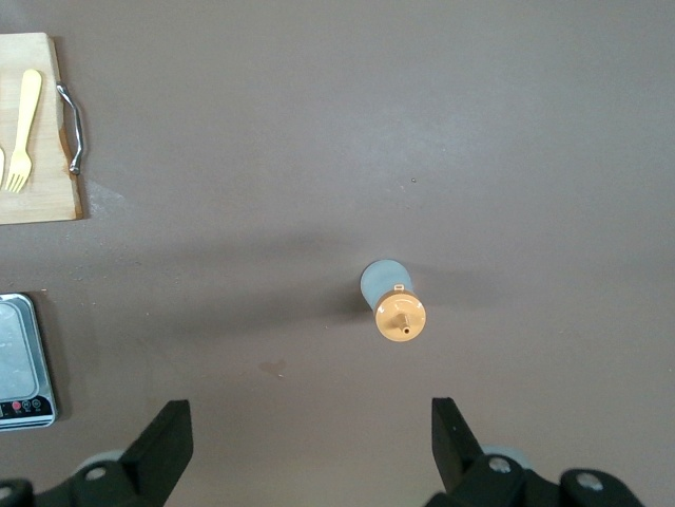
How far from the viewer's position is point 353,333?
59.8 centimetres

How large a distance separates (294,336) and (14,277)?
41.5 centimetres

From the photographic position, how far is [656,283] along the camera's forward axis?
0.584m

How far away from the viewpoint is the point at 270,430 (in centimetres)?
62.4

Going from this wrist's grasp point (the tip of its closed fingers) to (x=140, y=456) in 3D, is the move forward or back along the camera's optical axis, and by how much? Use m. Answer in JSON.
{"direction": "back", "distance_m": 0.051}

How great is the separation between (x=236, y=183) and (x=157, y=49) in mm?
201

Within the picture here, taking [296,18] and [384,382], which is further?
[384,382]

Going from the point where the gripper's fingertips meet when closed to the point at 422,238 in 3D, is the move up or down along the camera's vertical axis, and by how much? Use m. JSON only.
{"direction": "up", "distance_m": 0.084}

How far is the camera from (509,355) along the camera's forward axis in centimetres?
60.3

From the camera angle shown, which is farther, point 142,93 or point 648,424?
point 648,424

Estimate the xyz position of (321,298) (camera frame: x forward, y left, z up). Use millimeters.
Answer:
(589, 27, -62)

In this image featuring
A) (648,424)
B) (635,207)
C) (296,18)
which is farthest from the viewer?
(648,424)

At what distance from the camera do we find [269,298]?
58.9 centimetres

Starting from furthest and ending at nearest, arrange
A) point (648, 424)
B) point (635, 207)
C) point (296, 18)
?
point (648, 424) > point (635, 207) > point (296, 18)

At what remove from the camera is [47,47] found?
51.9 cm

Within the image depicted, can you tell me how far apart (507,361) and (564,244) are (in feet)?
0.620

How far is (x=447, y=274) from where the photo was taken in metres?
0.583

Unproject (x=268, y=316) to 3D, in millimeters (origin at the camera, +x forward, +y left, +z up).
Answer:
(594, 104, -89)

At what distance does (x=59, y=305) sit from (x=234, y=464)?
355 mm

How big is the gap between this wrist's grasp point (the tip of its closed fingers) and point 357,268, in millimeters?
422

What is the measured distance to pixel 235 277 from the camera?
0.584 metres

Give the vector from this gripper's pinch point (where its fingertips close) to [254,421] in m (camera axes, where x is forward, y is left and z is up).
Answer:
(0.458, 0.119, -0.195)

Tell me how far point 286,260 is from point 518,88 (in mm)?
391

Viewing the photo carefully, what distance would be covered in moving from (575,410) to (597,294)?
0.183 m

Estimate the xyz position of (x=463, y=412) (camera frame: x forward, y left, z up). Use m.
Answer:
(0.618, -0.188, -0.239)

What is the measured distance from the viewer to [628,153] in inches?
21.81

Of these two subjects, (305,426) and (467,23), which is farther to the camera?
(305,426)
